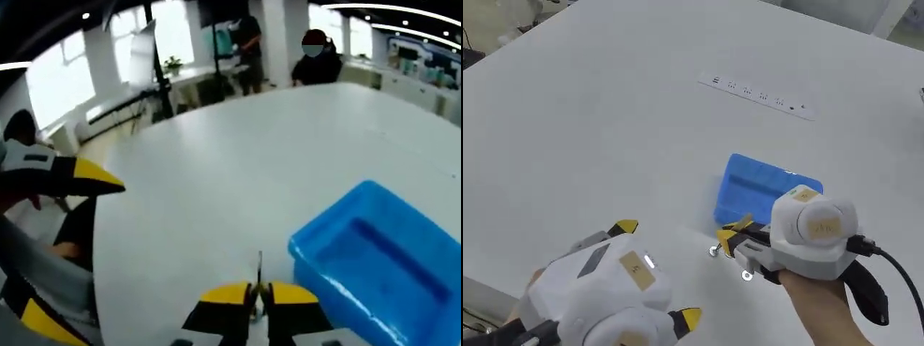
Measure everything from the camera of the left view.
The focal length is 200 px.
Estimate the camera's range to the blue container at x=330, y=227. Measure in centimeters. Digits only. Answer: 16.1
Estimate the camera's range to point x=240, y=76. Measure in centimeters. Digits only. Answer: 210.2
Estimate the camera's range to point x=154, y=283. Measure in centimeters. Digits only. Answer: 17.5
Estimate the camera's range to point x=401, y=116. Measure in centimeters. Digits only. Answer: 44.1
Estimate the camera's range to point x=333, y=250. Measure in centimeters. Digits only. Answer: 16.9
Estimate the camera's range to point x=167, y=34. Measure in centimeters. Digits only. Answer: 311.0
